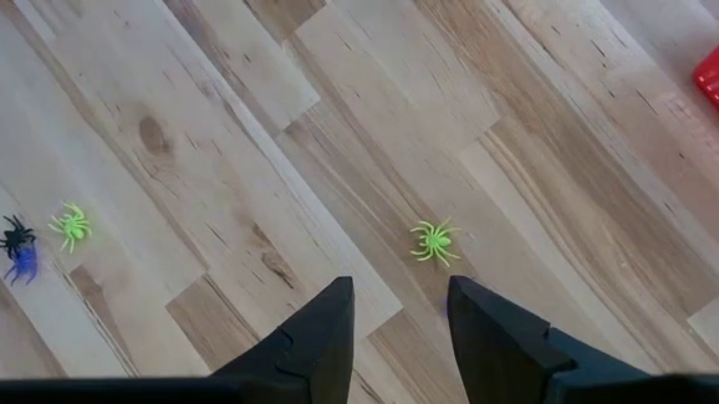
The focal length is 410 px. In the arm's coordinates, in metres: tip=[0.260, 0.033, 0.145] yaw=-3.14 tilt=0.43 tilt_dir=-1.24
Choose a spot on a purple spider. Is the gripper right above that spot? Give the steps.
Purple spider: pixel (24, 262)
Where the gripper would land: (419, 263)
Offset right in the picture ≈ -0.287 m
Offset up in the picture ≈ -0.003 m
Picture right, in the arm's axes = (cos(yaw), sin(yaw)) = (cos(-3.14), sin(-3.14)) = (-1.000, -0.002)
Picture up, in the arm's axes = (-sin(yaw), cos(yaw)) = (0.002, -1.000)
Move = offset right * picture right + offset up * picture up = -0.287 * (-1.000, -0.002) + (-0.003) * (0.002, -1.000) = (0.287, 0.004) m
Target = tip + move = (0.260, 0.033) + (0.287, 0.004) = (0.547, 0.037) m
Length of the move = sqrt(0.287^2 + 0.004^2) = 0.287 m
Lined up (within 0.02 m)? 0.287 >= 0.02, so no
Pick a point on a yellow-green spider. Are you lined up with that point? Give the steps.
Yellow-green spider: pixel (436, 240)
Where the gripper would land: (419, 263)
Offset right in the picture ≈ 0.011 m
Offset up in the picture ≈ 0.015 m
Picture right, in the arm's axes = (cos(yaw), sin(yaw)) = (cos(-3.14), sin(-3.14)) = (-1.000, -0.002)
Picture up, in the arm's axes = (-sin(yaw), cos(yaw)) = (0.002, -1.000)
Move = offset right * picture right + offset up * picture up = 0.011 * (-1.000, -0.002) + 0.015 * (0.002, -1.000) = (-0.011, -0.015) m
Target = tip + move = (0.260, 0.033) + (-0.011, -0.015) = (0.249, 0.018) m
Length of the move = sqrt((-0.011)^2 + (-0.015)^2) = 0.019 m
Lined up (within 0.02 m)? 0.019 < 0.02, so yes
